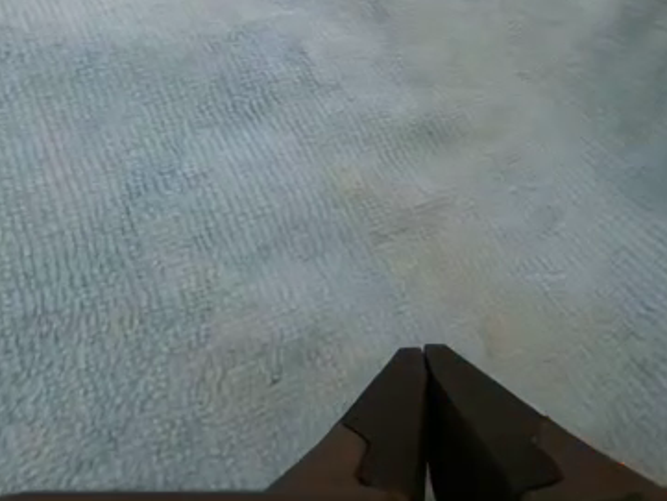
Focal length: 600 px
Query: What depth does the camera see the surface at (479, 4) at in centimetres?
Result: 17.2
Query: please estimate depth for the surface at (394, 455)
In centimetres, please.
Result: 6.4
Query: Estimate how far from the lens the surface at (344, 366) is. In centimetres, please.
Result: 11.7
Query: What's the distance from my viewpoint to the surface at (248, 479) in centimetres?
Result: 10.5
Query: Could you estimate how far the surface at (163, 76) is from the camera in centimetres?
Result: 14.8
Query: What's the distance from my viewpoint to the surface at (353, 84) in centimetres?
Result: 15.6
Query: The surface at (394, 455) and the surface at (248, 479): distance in centimetres?
Result: 5.0
Query: What's the length of the vector from the surface at (163, 76) to the surface at (344, 366) in centimetres?
Result: 8.4
